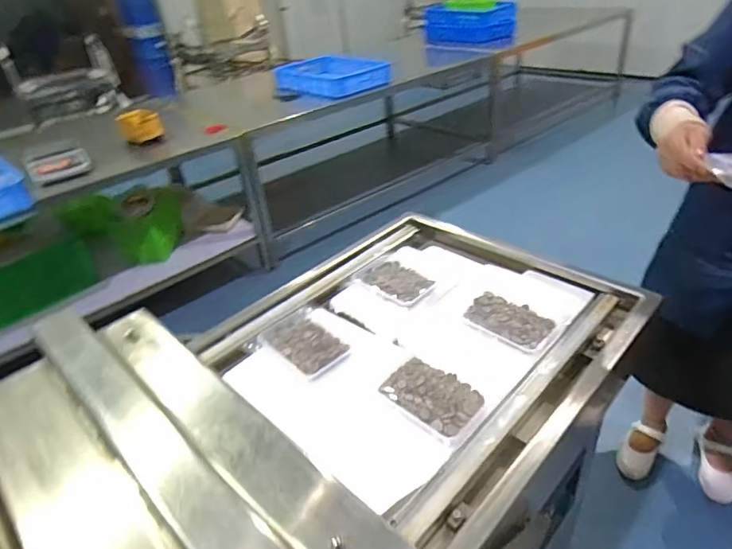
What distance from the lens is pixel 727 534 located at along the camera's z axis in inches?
51.98

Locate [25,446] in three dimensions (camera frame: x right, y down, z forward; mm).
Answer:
(-413, 209, 593)

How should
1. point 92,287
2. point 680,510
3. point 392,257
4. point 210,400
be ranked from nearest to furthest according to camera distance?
point 210,400 < point 392,257 < point 680,510 < point 92,287

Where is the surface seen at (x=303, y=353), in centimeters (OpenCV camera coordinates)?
(-10.7, 13.5, 83.4)

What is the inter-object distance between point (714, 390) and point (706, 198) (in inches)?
18.63

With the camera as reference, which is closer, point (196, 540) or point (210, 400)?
point (196, 540)

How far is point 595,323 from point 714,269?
43.7 cm

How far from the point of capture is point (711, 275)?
3.460ft

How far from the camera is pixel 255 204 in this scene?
2294mm

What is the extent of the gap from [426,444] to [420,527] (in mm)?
111

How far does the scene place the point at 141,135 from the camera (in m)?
2.124

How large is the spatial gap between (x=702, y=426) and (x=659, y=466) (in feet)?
0.596

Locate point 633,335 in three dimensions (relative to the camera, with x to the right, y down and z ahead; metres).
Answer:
(0.437, 0.099, 0.798)

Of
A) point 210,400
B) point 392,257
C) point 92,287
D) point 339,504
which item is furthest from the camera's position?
point 92,287

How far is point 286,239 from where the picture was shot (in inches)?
104.42

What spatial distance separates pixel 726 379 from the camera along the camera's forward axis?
1.136 m

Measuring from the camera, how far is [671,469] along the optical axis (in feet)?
4.623

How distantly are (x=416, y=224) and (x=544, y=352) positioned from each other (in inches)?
20.09

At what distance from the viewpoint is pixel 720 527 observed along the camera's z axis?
1332 mm

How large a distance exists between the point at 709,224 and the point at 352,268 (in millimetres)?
755

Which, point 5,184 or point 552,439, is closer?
point 552,439

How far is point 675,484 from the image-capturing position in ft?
4.569

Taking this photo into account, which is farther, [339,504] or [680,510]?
[680,510]
